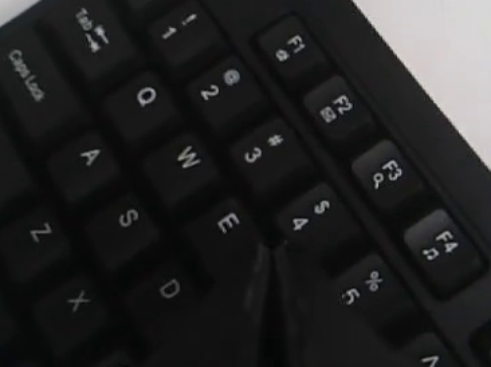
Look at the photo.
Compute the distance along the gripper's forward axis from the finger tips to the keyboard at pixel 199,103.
About 52 millimeters

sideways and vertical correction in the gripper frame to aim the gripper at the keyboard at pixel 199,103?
Left 16 millimeters, then up 26 millimeters

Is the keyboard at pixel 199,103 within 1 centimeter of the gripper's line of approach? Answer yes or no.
No

